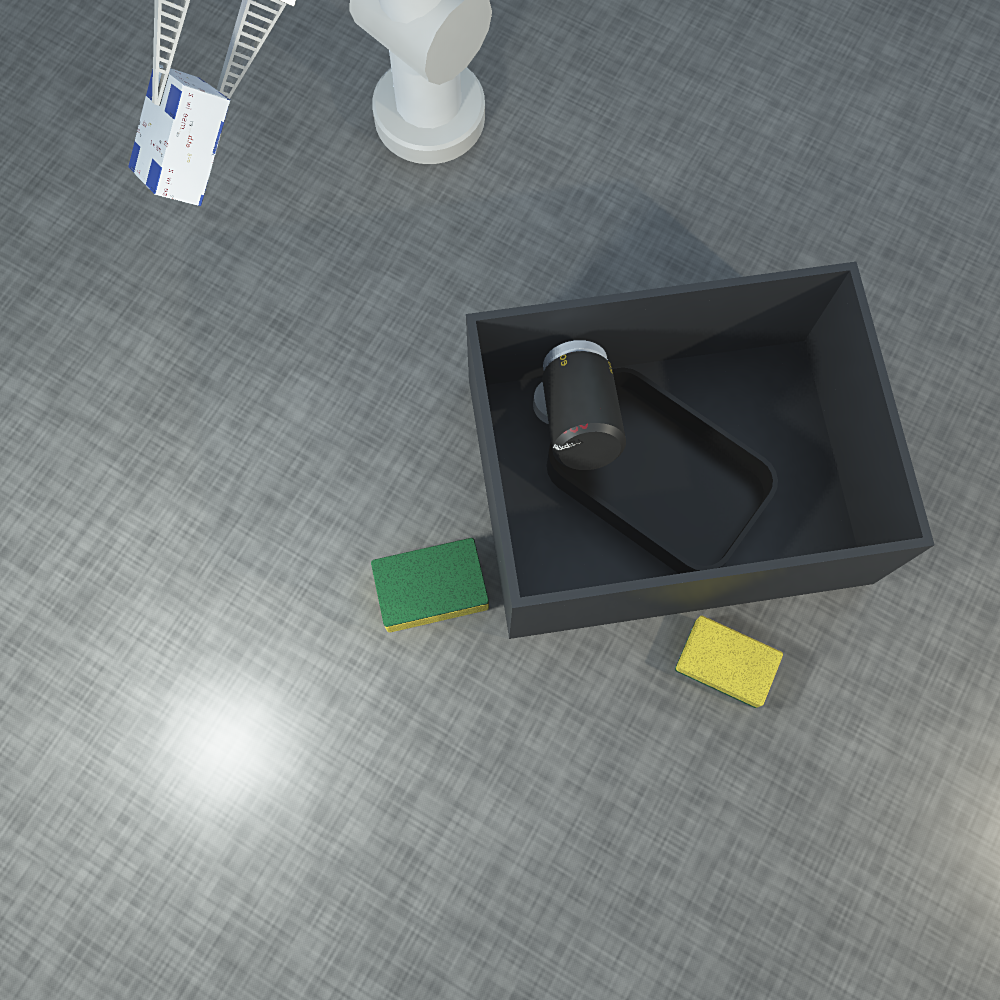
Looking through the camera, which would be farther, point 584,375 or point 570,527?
point 570,527

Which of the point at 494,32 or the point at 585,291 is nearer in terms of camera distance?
the point at 585,291

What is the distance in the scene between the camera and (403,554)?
1.145 m

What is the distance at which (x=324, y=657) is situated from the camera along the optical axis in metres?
1.153

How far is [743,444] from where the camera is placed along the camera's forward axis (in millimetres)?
1176

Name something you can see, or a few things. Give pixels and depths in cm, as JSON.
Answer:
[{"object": "sponge", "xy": [430, 585], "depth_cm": 113.5}]

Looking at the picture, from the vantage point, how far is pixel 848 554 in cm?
101.5

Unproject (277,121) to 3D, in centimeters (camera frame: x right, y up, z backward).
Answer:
(-27.4, 46.7, -134.3)

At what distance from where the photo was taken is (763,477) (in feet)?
3.918

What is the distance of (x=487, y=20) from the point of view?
46.30 inches

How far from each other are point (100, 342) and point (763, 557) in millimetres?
790

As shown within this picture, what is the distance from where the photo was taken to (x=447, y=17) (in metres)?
1.110

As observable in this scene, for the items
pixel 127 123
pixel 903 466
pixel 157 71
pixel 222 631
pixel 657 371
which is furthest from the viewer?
pixel 127 123

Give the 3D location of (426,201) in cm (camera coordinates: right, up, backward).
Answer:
(-8.9, 36.0, -131.3)

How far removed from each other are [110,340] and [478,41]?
0.535 meters

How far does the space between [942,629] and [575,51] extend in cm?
82.8

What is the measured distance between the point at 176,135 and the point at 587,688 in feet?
2.190

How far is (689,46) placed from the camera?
1.380m
